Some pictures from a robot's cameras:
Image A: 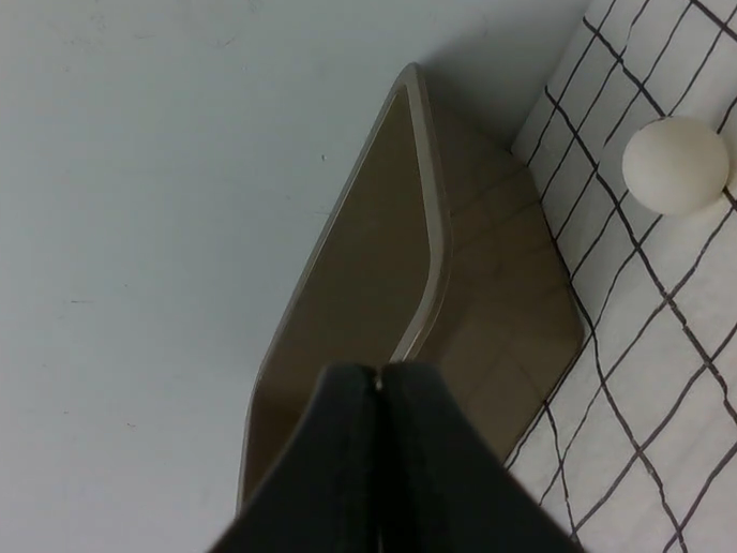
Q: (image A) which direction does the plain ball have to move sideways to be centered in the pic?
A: left
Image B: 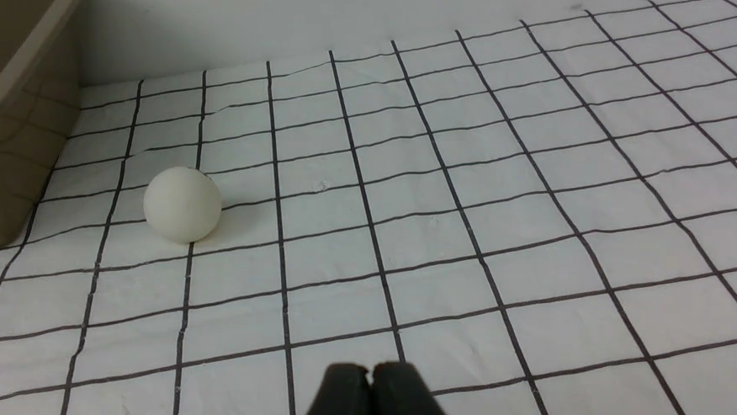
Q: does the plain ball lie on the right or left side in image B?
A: left
